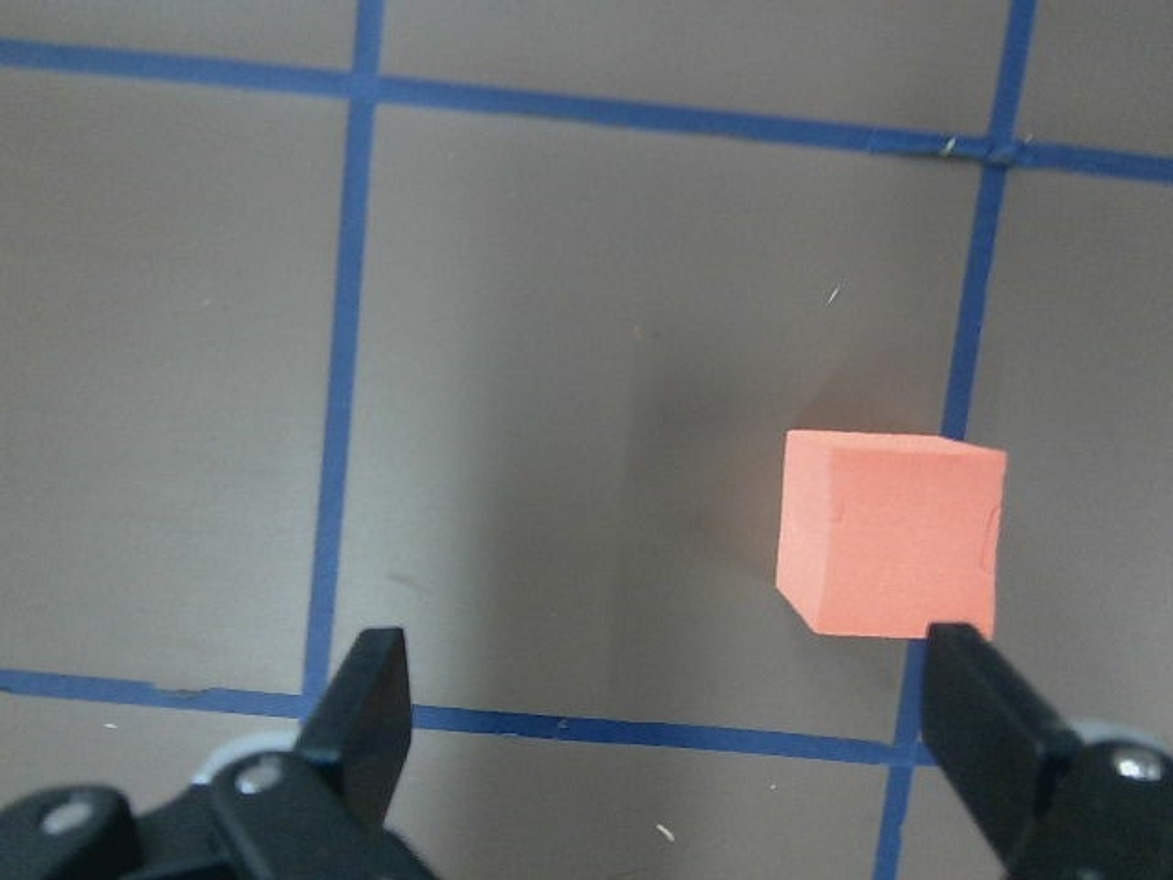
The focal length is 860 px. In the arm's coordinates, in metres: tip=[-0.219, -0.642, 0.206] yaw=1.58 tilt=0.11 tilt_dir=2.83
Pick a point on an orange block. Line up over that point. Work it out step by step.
Orange block: pixel (889, 514)
Spot straight below the gripper: (625, 490)
Offset right in the image ≈ 0.084 m
Offset up in the image ≈ 0.000 m
Image right, in the arm's axes = (cos(yaw), sin(yaw)) = (cos(1.58), sin(1.58)) = (-0.009, 1.000)
Image up, in the arm's axes = (-sin(yaw), cos(yaw)) = (-1.000, -0.009)
Move = offset right * image right + offset up * image up = 0.084 * (-0.009, 1.000) + 0.000 * (-1.000, -0.009) = (-0.001, 0.084) m
Target = tip + move = (-0.219, -0.642) + (-0.001, 0.084) = (-0.220, -0.558) m
Length of the move = sqrt((-0.001)^2 + 0.084^2) = 0.084 m
Lined up already (within 0.02 m)? 0.084 >= 0.02, so no
